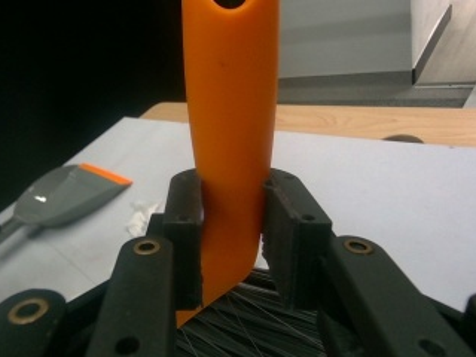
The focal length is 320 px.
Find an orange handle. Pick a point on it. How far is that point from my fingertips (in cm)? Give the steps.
Where the fingertips would meet: pixel (228, 197), depth ≈ 11.2 cm
Orange handle: pixel (231, 34), depth ≈ 7.6 cm
Forward = object depth − fingertip depth = 7.6 − 11.2 = -3.6 cm
Right of the fingertips ≈ -0.2 cm
Down from the fingertips ≈ -4.0 cm
Total distance = √(forward² + right² + down²) = √((-3.6)² + (-0.2)² + (-4.0)²) = 5.4 cm
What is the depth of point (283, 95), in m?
1.96
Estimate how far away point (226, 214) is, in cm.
9.7
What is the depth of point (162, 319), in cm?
5.1
